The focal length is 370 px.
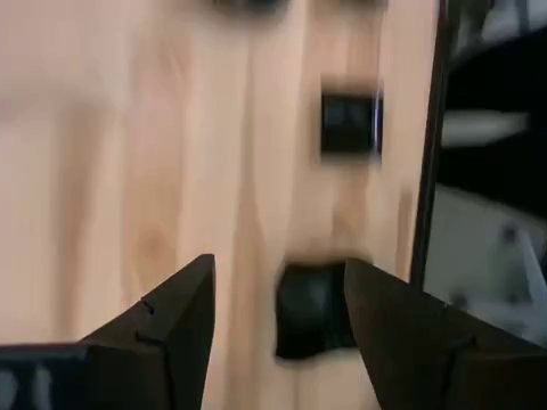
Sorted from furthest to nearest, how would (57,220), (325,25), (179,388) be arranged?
(325,25)
(57,220)
(179,388)

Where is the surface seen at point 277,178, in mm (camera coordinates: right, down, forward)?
(3, -22, 307)

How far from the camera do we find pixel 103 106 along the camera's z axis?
0.246 meters

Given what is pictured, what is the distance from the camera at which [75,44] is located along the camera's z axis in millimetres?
235

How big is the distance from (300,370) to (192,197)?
190 mm

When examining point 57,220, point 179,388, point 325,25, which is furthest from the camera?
point 325,25

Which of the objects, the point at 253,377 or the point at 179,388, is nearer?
the point at 179,388

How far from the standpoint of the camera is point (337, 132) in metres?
0.322

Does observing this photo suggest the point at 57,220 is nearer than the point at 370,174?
Yes

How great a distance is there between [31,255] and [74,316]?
0.052 m

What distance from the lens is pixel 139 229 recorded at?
26.5cm

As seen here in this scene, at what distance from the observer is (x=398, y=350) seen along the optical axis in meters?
0.077

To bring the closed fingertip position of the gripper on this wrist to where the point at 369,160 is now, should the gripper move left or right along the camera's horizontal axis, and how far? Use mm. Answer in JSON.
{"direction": "right", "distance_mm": 84}

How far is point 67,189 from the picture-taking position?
0.242m

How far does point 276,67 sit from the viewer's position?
0.968ft

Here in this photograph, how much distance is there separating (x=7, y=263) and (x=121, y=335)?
0.230m

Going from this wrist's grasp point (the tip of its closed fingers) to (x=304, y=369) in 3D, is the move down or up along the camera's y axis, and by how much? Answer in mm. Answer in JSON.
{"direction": "down", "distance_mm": 132}

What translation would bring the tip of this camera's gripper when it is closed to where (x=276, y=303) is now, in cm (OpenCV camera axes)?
(-0.2, 6.5, 21.0)

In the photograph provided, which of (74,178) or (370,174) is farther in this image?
(370,174)

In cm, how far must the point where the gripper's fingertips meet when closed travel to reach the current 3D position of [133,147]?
19.0

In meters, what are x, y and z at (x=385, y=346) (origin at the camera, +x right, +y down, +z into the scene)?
(0.024, 0.031, 0.082)

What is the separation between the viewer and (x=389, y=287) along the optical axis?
8.6 cm

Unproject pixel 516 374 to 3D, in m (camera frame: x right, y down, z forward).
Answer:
(0.031, 0.022, 0.049)

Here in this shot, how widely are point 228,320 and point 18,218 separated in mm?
172

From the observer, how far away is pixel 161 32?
25.6 centimetres

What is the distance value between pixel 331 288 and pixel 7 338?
25.0cm
